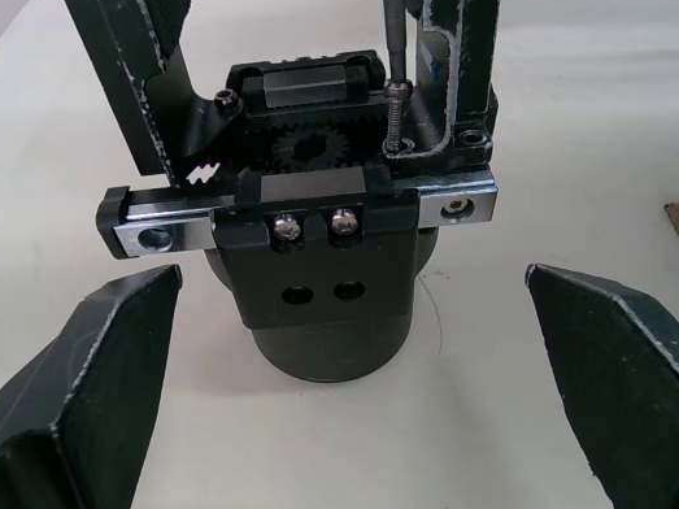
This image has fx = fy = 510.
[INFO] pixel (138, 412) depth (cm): 7.9
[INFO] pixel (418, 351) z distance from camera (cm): 14.1
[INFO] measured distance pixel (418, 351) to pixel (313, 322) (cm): 4.5
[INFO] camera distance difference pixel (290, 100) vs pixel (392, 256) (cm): 2.1
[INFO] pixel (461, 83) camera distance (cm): 8.7
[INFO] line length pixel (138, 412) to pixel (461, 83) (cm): 7.5
